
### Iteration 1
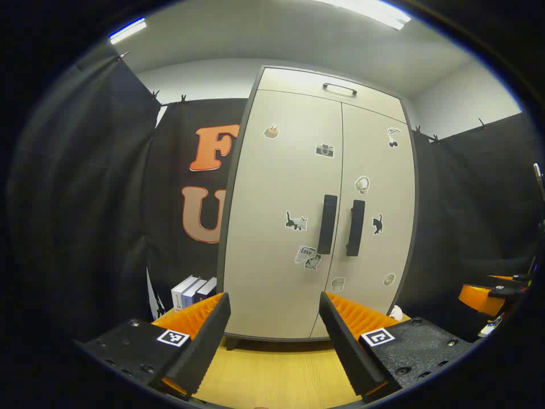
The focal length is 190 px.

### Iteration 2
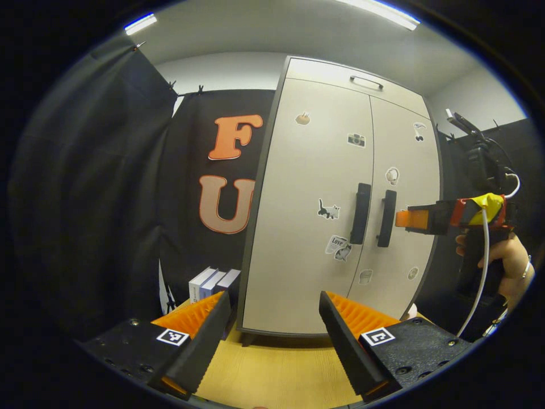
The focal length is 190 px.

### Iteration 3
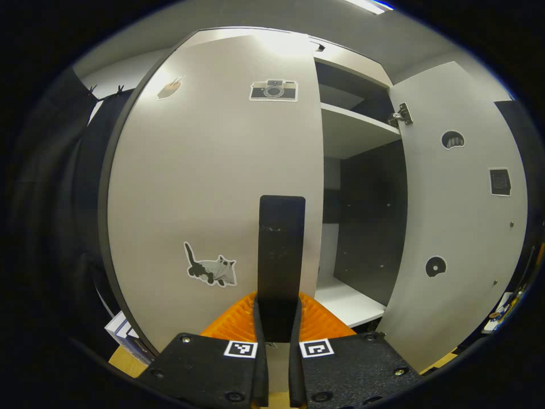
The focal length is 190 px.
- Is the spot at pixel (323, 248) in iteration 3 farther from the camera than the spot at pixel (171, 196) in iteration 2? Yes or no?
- no
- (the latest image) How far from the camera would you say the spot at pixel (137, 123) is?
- 15.2 centimetres
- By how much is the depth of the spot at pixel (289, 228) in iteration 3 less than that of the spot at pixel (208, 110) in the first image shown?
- 90.2 centimetres
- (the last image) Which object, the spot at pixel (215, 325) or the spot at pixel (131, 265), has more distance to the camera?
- the spot at pixel (131, 265)
